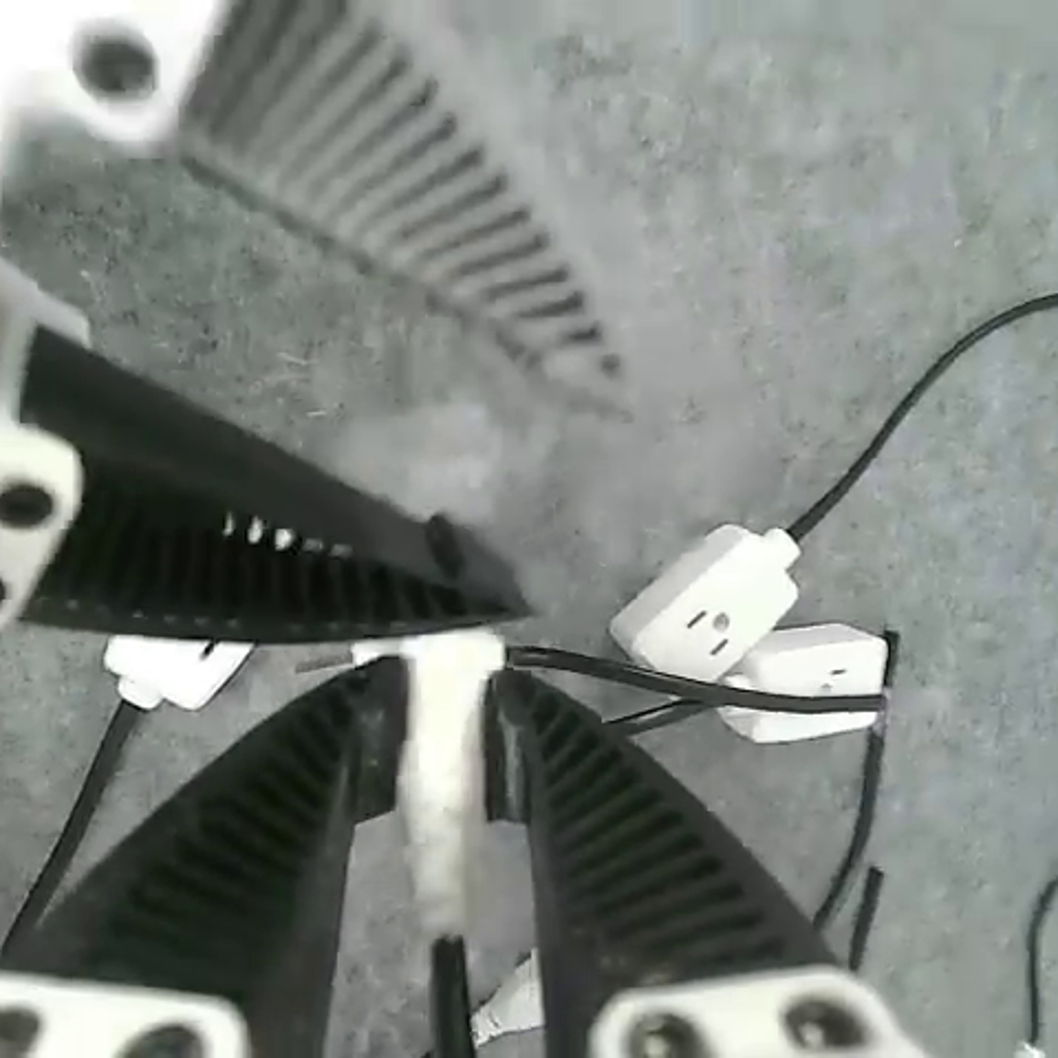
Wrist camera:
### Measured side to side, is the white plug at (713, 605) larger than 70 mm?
no

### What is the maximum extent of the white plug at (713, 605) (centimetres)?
5.7 cm

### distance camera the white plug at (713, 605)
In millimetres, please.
287 mm

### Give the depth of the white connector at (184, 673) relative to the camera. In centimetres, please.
24.6 cm

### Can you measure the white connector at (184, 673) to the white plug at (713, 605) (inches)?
5.7 in

